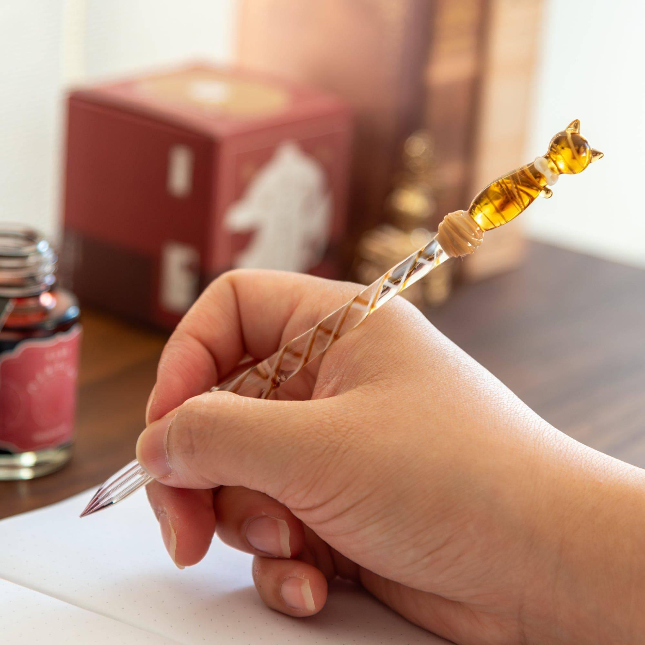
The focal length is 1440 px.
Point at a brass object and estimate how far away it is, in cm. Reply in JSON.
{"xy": [407, 226], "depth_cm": 53.8}
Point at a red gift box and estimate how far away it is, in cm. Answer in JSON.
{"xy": [199, 185], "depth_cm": 48.1}
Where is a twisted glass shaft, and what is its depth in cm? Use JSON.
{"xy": [292, 356], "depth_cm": 35.0}
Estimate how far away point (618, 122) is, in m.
0.69
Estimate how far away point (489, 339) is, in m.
0.52
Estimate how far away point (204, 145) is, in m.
0.48
